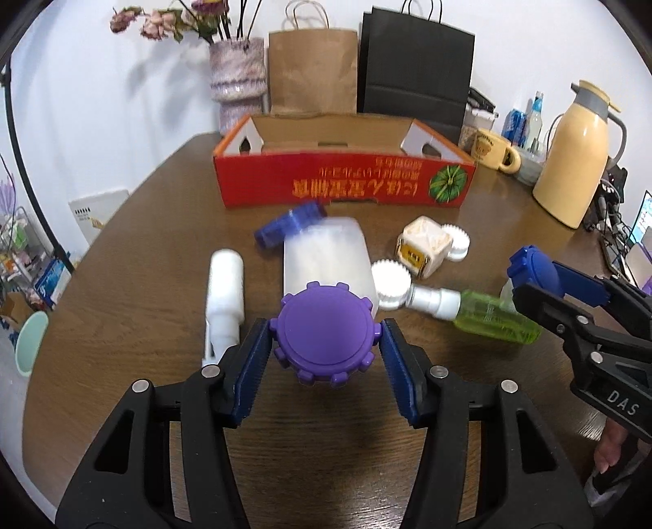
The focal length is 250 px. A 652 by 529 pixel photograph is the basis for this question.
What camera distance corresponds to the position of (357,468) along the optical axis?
0.109 metres

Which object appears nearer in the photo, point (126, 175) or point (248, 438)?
point (248, 438)

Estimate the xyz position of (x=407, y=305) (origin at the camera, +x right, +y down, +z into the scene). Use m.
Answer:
(0.063, 0.037, 0.183)

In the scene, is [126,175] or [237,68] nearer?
[237,68]

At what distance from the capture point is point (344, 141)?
454mm

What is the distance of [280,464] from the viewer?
109 millimetres

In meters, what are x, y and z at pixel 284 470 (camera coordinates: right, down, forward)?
(-0.024, 0.125, 0.106)

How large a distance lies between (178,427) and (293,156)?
0.263 metres

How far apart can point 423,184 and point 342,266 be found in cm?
18.5

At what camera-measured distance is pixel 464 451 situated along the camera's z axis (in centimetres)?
3.9

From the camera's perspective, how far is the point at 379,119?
0.423 metres

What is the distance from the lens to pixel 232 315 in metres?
0.160

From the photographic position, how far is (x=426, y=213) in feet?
0.988

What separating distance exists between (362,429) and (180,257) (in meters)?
0.224

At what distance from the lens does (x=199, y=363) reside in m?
0.152

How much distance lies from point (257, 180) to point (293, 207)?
0.054 metres

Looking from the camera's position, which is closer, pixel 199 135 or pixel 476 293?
pixel 476 293

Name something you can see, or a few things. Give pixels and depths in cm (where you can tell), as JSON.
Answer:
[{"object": "purple lid", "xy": [326, 336], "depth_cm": 10.9}, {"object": "small square container", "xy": [424, 248], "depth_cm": 20.3}, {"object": "large clear jar", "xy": [326, 261]}, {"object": "red cardboard box", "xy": [346, 185], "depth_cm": 28.2}, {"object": "brown table", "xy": [143, 228], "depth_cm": 26.0}, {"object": "white bottle", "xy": [226, 289], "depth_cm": 17.1}]
